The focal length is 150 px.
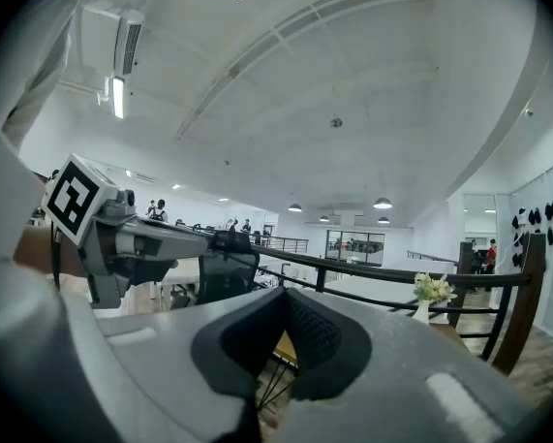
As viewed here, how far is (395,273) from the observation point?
2.419 ft

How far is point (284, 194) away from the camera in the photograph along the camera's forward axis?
19.049 ft

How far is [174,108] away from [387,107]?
4.059 m

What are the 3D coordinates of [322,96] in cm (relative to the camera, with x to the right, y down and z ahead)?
(77.4, -215.2, 198.5)

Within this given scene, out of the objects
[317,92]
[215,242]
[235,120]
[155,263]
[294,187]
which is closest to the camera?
[155,263]

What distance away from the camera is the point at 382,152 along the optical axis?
285.6 centimetres

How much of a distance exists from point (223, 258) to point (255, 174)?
4.106 meters

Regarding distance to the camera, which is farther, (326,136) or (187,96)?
(326,136)

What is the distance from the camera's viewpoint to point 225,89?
1.865 m

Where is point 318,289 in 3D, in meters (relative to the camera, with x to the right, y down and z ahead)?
(0.324, 0.538, 1.074)

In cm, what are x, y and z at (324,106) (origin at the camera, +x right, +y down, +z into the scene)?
(85.9, -210.4, 217.2)

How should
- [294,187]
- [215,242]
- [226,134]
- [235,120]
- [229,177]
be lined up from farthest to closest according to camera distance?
[294,187] → [229,177] → [226,134] → [235,120] → [215,242]

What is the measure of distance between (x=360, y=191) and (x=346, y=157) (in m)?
1.929

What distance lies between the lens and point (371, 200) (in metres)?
4.935

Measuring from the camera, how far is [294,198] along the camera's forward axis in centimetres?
600.8

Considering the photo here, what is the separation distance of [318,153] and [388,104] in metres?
2.009

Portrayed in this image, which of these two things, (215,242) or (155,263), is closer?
(155,263)

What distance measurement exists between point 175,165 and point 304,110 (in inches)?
162.77

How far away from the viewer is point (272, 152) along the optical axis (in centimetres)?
379.9

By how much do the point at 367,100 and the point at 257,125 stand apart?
2286 millimetres

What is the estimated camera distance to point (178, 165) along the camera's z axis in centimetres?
407.5

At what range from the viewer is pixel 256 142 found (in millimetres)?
3492

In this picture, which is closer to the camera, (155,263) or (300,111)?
(155,263)
